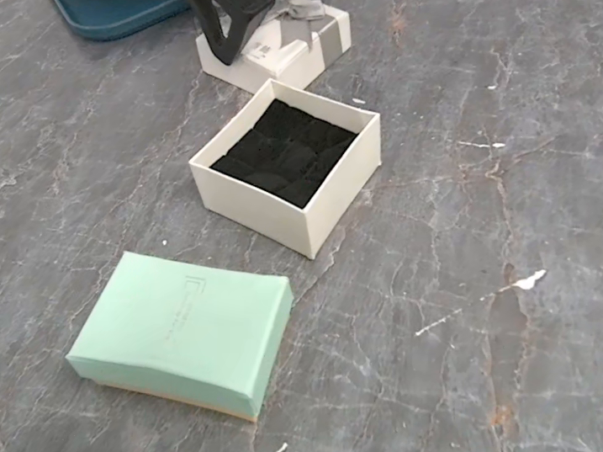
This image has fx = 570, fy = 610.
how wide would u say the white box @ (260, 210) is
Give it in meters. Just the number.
0.079
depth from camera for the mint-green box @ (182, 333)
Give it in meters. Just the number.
0.229
